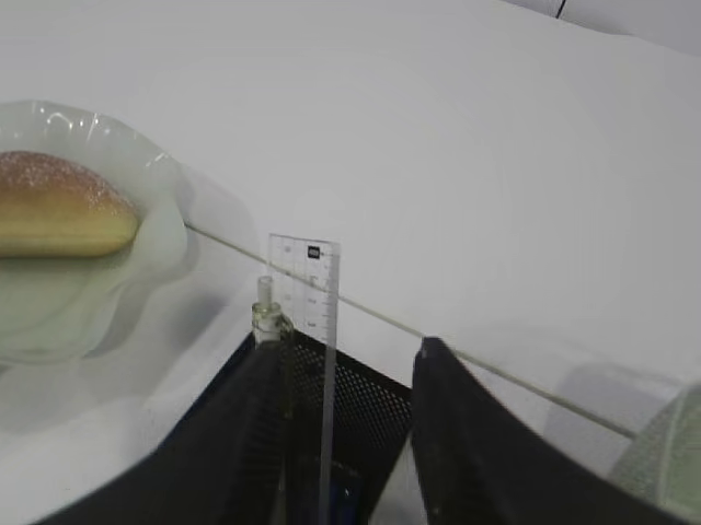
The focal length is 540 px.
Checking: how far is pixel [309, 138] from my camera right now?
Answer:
approximately 47.6 cm
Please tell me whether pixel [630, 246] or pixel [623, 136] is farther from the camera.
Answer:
pixel [623, 136]
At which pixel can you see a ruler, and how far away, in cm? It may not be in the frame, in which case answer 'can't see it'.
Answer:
[313, 296], 20.2 cm
